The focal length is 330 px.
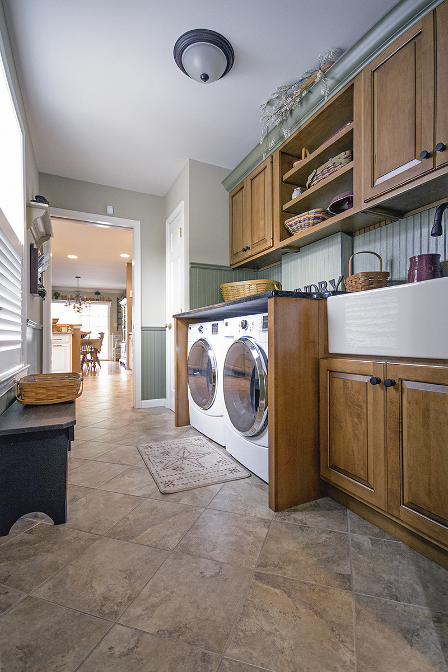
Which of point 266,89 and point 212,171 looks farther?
point 212,171

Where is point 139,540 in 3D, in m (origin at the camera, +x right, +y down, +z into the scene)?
(-0.32, 0.78, 1.24)

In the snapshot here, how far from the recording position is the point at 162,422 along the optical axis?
2.98 meters

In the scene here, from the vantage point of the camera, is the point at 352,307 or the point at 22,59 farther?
the point at 22,59

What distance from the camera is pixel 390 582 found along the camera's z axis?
101 centimetres

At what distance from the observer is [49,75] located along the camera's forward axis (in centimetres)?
205

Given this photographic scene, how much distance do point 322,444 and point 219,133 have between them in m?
2.47

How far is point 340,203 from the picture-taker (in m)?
1.99

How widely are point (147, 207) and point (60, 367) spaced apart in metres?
4.16

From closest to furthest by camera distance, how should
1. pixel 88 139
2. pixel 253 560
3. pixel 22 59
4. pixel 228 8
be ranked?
pixel 253 560
pixel 228 8
pixel 22 59
pixel 88 139

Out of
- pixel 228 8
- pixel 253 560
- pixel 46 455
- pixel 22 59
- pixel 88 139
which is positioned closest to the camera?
pixel 253 560

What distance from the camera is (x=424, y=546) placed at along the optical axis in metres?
1.13

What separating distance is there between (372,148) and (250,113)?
1159 mm

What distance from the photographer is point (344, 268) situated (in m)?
2.11

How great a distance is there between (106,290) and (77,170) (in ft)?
28.4

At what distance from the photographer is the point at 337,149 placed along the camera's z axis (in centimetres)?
204

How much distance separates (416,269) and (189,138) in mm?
2176

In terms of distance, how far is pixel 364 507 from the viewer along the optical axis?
54.0 inches

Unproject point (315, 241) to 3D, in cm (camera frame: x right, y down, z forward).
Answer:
(65, -68, 232)

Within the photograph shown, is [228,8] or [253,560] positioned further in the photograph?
[228,8]

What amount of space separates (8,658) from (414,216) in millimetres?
2267

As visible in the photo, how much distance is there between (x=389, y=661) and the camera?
30.0 inches

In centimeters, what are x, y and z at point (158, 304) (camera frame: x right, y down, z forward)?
(-75, -36, 377)
